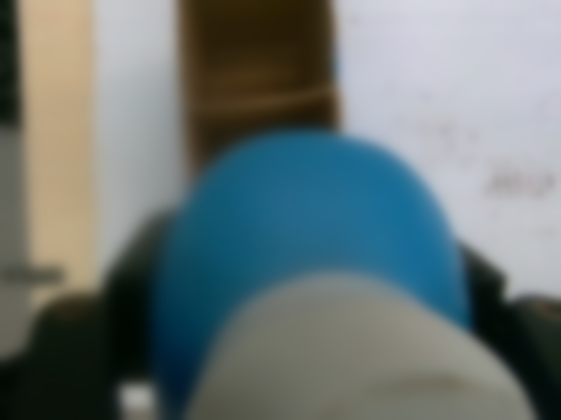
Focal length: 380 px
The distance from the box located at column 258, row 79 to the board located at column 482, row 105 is 0.238 metres.
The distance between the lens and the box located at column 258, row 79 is 0.397 metres.
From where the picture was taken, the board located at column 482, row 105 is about 0.417 metres away.
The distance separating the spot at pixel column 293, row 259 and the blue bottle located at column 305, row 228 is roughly 0.007 metres.
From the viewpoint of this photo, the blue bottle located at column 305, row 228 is 0.079 metres away.
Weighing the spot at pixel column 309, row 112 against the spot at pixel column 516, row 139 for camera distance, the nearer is the spot at pixel column 309, row 112.
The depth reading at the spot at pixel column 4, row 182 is 1.017 metres.
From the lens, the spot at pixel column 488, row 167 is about 0.420 metres away.
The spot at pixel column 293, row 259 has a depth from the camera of 0.076 metres.
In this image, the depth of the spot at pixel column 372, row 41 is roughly 0.407 metres.
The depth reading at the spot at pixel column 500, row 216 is 0.423 metres.
